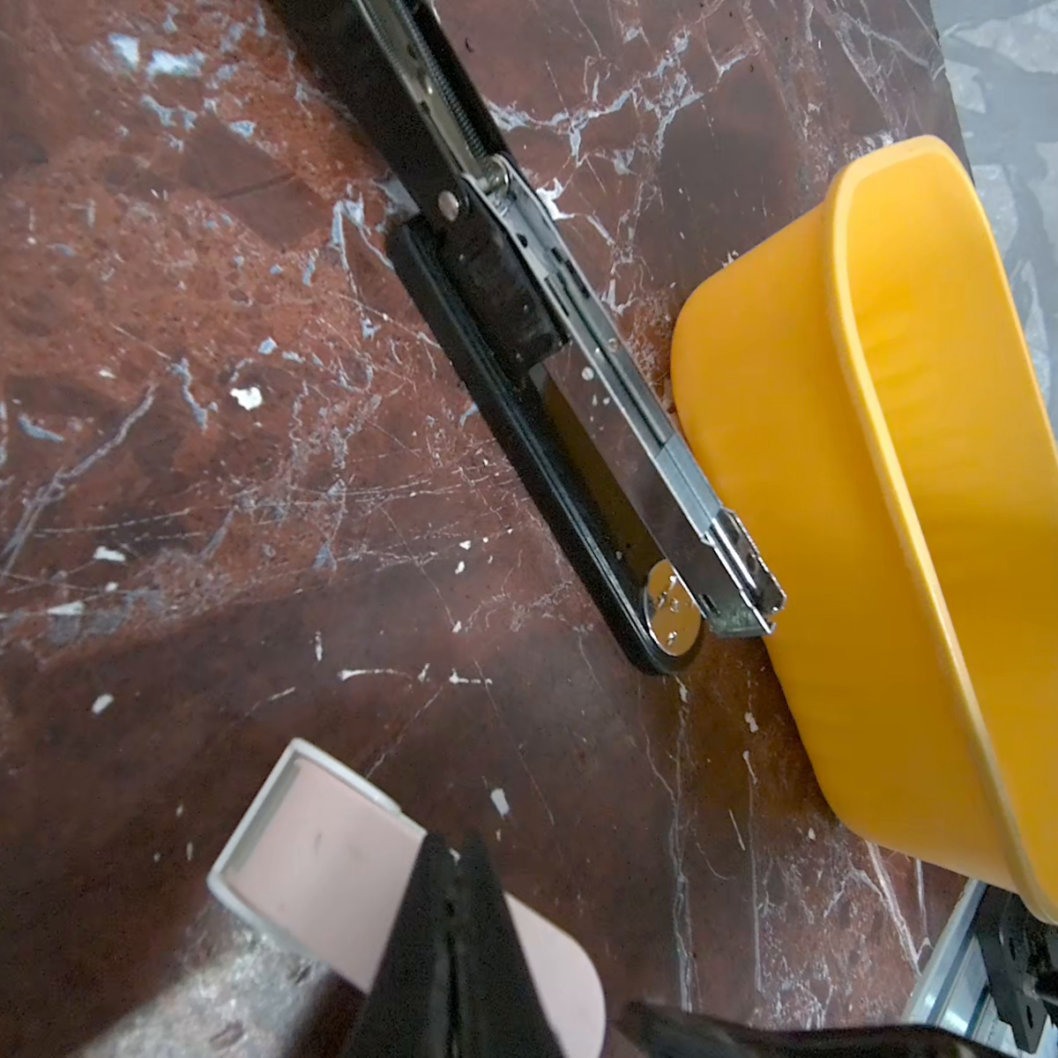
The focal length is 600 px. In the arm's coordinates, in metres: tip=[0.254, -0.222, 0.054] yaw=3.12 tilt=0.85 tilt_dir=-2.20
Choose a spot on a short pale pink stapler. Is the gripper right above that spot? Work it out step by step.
Short pale pink stapler: pixel (324, 844)
Where the gripper would land: (407, 847)
Offset right in the image: about -0.013 m
Offset up in the image: about 0.002 m
Image right, in the arm's axes = (cos(yaw), sin(yaw)) = (cos(3.12), sin(3.12)) = (-1.000, 0.022)
Image up, in the arm's axes = (-sin(yaw), cos(yaw)) = (-0.022, -1.000)
Move = offset right * image right + offset up * image up = -0.013 * (-1.000, 0.022) + 0.002 * (-0.022, -1.000) = (0.013, -0.002) m
Target = tip + move = (0.254, -0.222) + (0.013, -0.002) = (0.267, -0.224) m
Distance to move = sqrt(0.013^2 + (-0.002)^2) = 0.013 m
Lined up (within 0.02 m)? 0.013 < 0.02, so yes
